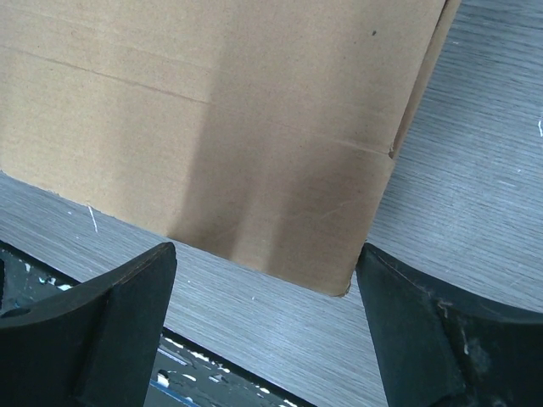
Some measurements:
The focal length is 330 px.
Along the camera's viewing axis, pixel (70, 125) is 14.6cm out.
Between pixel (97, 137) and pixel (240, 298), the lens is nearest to pixel (97, 137).
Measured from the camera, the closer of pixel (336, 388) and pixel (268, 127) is pixel (268, 127).
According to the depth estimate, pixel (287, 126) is 12.3cm from the camera.
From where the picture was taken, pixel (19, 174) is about 15.9cm away.
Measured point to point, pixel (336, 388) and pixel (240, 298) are 10.0cm apart.
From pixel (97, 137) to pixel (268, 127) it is 7.7cm.
